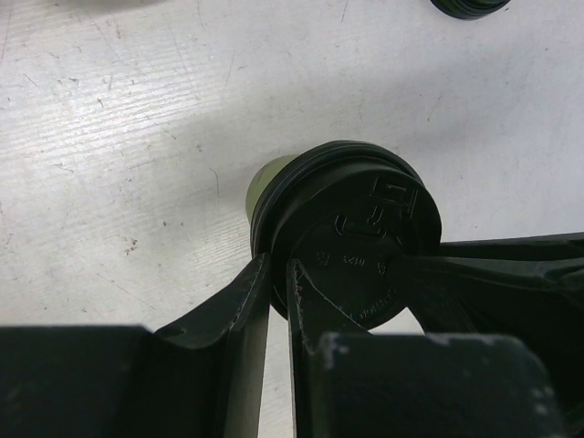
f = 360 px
Of point x=285, y=364 and point x=296, y=77, the more distant from the viewpoint is point x=285, y=364.
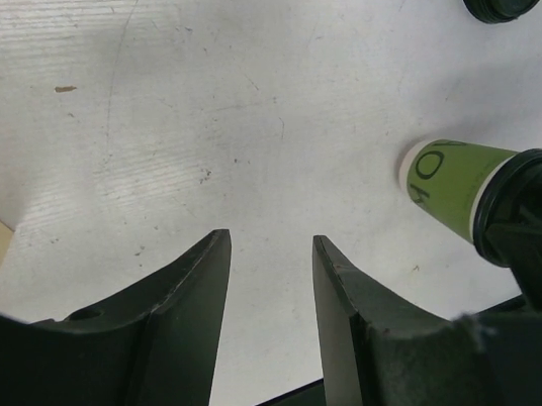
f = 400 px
Of point x=452, y=180 and point x=380, y=270, the more distant from the viewpoint is point x=380, y=270.
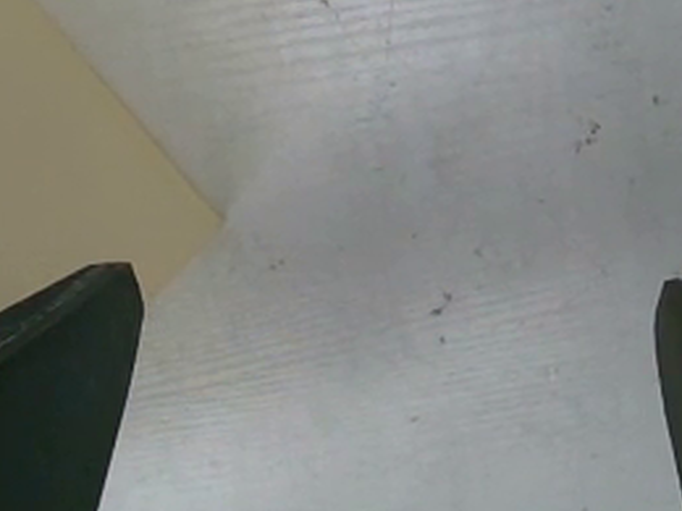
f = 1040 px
Of point x=9, y=386 and point x=636, y=258, the more distant from the viewpoint is point x=636, y=258.
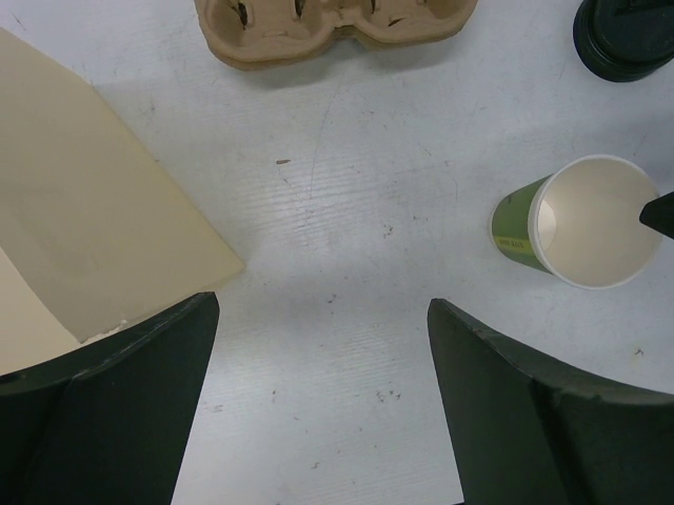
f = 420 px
Of point x=189, y=360 and point x=234, y=88, the more distant from the viewpoint is point x=234, y=88.
